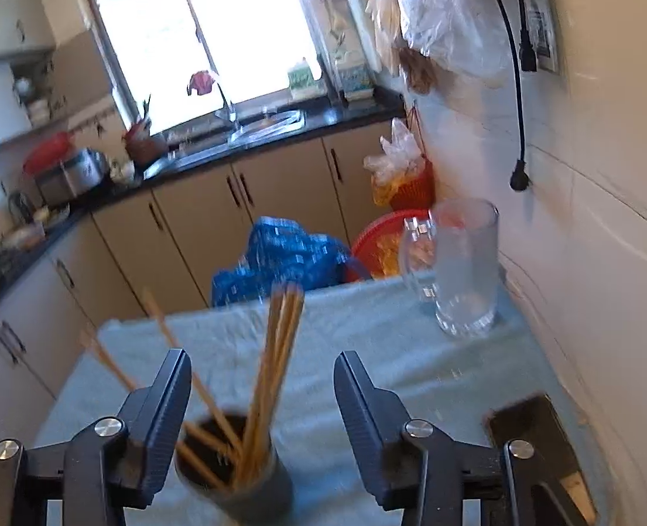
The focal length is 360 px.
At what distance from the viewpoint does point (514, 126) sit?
530mm

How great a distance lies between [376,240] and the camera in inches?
36.35

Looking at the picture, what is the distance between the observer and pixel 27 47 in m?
1.116

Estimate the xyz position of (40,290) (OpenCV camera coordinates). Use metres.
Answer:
(-1.022, 0.101, 1.011)

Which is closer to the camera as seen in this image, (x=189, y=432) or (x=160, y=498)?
(x=189, y=432)

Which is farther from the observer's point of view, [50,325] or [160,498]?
[50,325]

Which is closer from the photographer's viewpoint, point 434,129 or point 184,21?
point 434,129

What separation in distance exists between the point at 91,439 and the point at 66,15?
7.624 feet

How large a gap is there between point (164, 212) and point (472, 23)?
135.8 centimetres

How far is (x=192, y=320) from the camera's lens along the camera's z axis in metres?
0.568

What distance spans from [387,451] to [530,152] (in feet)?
1.927

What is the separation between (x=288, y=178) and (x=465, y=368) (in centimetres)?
113.2

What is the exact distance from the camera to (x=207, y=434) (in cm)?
26.8

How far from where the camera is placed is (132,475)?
59 millimetres

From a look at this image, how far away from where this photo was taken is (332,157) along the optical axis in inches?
52.87

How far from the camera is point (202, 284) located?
1.625 m

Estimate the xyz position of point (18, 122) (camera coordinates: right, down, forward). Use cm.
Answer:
(-144.3, -71.0, 117.6)

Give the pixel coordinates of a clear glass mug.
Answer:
(464, 266)
